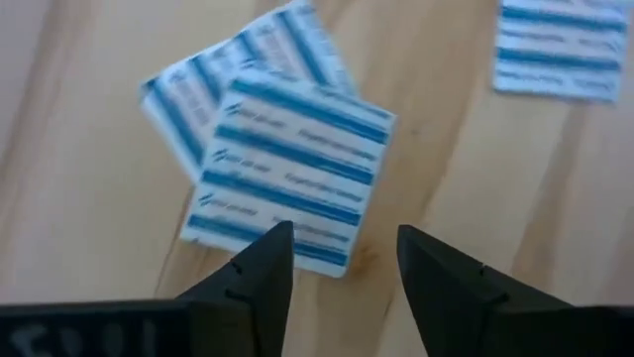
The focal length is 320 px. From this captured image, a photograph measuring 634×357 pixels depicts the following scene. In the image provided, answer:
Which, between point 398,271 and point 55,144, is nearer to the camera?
point 55,144

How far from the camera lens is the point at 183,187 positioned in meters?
0.109

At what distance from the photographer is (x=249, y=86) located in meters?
0.110

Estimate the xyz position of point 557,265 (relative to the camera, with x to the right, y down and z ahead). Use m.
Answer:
(0.103, 0.036, 0.137)

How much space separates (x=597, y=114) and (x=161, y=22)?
0.571ft

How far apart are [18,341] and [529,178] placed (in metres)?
0.155

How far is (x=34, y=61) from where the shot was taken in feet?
0.324

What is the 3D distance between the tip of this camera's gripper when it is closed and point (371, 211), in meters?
0.017

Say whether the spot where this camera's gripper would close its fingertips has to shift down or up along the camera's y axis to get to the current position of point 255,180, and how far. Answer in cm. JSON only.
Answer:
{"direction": "up", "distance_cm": 1.9}

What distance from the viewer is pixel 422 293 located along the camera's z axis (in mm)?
86

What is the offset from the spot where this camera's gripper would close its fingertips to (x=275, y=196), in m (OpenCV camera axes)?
(-0.026, -0.013, 0.005)

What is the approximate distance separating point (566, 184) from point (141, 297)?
17.3cm

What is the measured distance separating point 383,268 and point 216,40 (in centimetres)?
10.2

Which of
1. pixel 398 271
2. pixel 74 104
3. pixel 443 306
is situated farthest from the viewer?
pixel 398 271

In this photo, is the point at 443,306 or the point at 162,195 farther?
the point at 162,195

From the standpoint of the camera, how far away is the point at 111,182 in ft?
0.345

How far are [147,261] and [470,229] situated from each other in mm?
122

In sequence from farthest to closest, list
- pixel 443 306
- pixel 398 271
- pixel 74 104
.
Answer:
1. pixel 398 271
2. pixel 74 104
3. pixel 443 306

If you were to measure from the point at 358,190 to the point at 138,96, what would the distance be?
0.082 m

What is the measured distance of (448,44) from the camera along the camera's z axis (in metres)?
0.121

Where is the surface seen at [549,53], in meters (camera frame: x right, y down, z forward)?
(0.093, -0.052, 0.128)

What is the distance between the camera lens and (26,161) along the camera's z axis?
10.1 cm

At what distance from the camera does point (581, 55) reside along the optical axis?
0.429 feet

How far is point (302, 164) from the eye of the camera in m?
0.115

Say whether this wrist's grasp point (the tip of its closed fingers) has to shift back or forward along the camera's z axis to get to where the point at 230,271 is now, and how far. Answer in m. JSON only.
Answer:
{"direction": "back", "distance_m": 0.038}

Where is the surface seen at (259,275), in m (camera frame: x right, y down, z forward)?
(-0.013, 0.020, 0.069)

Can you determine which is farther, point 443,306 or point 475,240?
point 475,240
